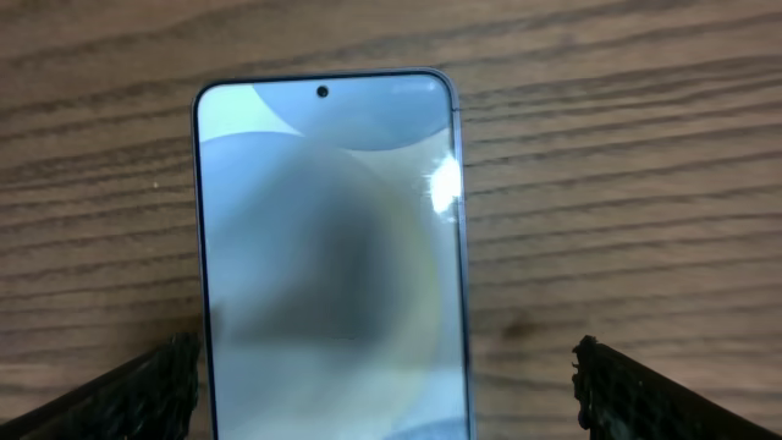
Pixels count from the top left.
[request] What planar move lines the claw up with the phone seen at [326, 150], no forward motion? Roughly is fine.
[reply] left by 19 millimeters / up by 38 millimeters
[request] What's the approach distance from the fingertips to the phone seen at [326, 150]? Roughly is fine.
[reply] 46 millimeters
